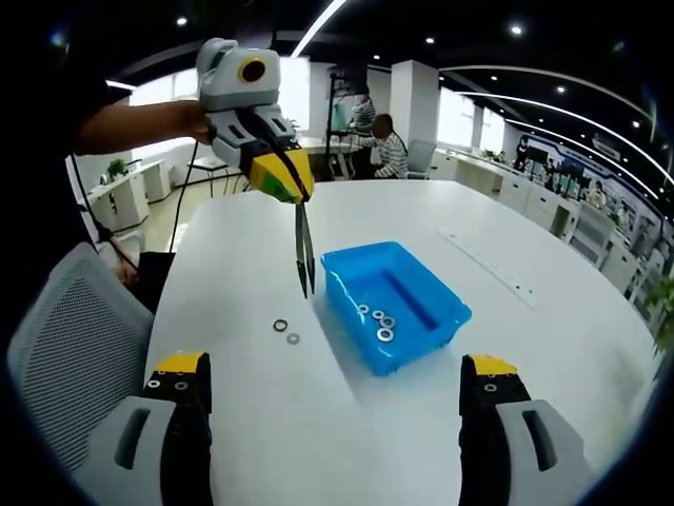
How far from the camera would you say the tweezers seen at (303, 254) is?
20.4 cm
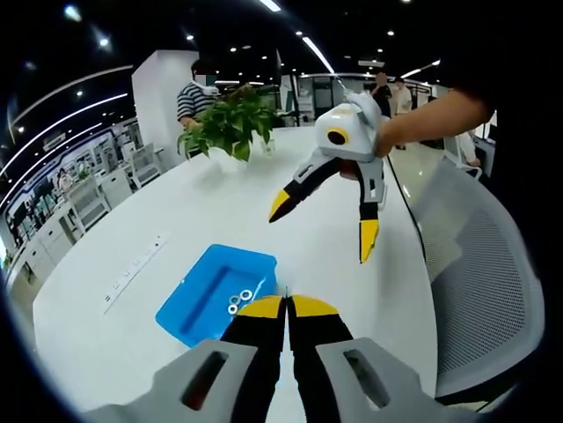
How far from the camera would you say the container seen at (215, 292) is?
27.1 cm
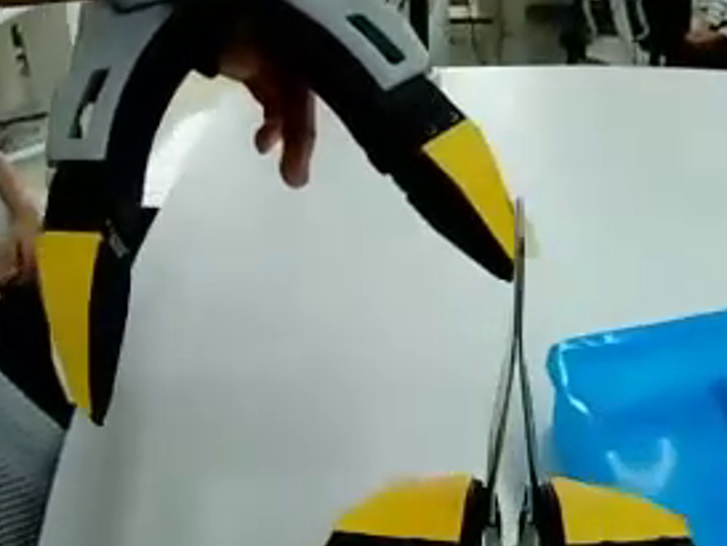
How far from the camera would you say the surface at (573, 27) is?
194.8 cm
